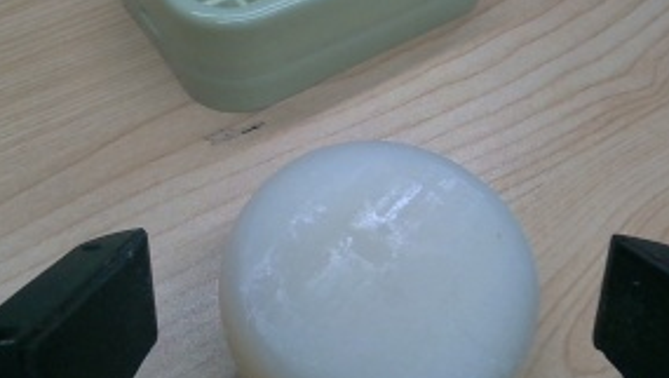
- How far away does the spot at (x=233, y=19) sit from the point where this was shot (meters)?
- 0.144 m
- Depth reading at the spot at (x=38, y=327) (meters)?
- 0.061 m
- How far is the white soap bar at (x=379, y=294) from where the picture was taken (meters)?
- 0.095 m
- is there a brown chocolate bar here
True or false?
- false
